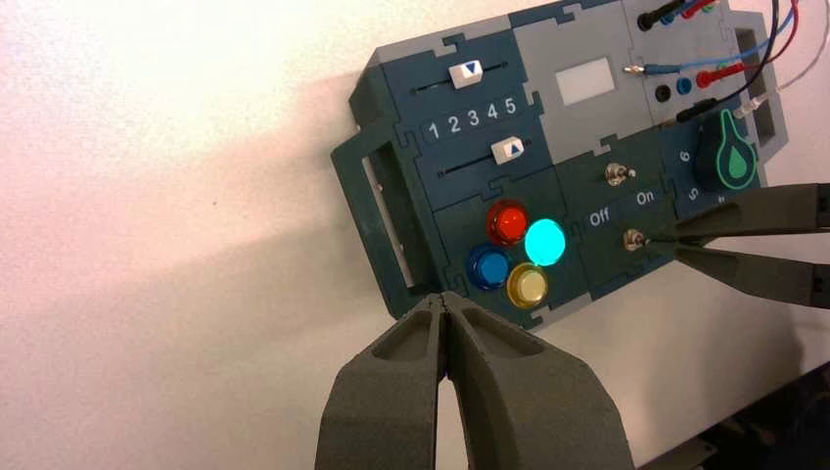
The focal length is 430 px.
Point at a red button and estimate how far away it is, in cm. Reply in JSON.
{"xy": [505, 214], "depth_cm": 28.7}
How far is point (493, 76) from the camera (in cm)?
28.9
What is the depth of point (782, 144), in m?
0.377
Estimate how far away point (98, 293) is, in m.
0.289
